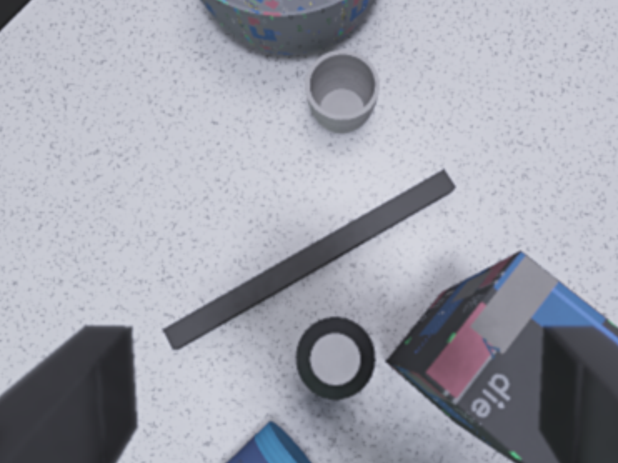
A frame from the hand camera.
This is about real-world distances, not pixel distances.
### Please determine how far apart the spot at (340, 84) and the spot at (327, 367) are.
28.3 centimetres

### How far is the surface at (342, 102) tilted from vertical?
90°

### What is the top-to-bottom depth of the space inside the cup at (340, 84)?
5.7 centimetres

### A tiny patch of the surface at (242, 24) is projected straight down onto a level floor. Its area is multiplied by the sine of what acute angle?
4°

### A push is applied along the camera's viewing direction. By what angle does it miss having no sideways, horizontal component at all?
11°

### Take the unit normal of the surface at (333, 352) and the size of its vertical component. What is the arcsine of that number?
90°

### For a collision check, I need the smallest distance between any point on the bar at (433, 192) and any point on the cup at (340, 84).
6.9 centimetres

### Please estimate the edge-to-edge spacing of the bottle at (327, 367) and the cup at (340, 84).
16.1 centimetres

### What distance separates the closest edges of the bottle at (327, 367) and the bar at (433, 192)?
4.2 centimetres

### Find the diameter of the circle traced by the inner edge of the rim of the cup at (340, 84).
5.5 centimetres

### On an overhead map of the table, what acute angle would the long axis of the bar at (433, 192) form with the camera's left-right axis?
30°

